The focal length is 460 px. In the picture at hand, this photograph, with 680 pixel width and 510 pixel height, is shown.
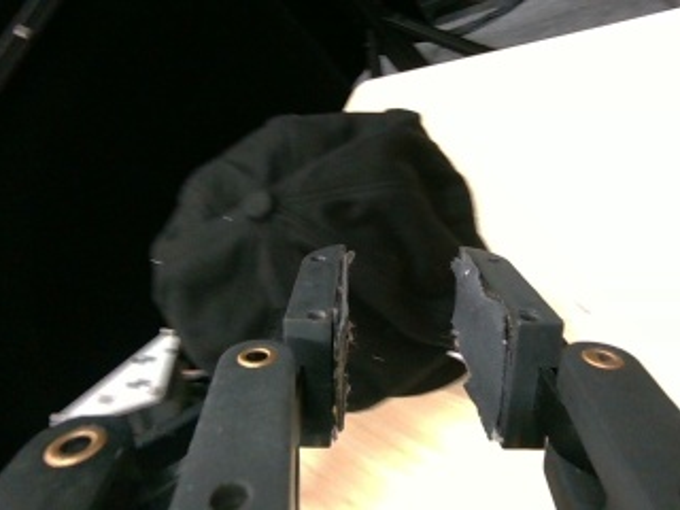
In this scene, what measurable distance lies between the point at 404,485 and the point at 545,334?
372 mm

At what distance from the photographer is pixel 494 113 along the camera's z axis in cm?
51.0

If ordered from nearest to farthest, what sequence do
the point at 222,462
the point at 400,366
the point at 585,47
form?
the point at 222,462
the point at 400,366
the point at 585,47

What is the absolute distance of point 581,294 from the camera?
1.178ft

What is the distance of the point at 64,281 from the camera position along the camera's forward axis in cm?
110.0

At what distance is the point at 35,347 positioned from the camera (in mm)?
1089

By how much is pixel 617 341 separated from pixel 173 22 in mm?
1212

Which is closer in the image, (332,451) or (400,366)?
(400,366)

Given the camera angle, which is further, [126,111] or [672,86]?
[126,111]

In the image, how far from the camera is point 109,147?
1.104 metres

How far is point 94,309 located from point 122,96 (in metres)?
0.514

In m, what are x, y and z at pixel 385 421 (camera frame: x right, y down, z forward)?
(0.044, 0.158, 0.436)

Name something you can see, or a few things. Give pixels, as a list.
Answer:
- cap (326, 224)

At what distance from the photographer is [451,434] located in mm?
385

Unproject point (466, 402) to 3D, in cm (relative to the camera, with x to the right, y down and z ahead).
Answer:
(10.8, 12.6, 38.8)

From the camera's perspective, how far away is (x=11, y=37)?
3.114ft

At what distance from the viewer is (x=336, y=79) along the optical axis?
1.476 meters

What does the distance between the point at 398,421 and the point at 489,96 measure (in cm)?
37.1
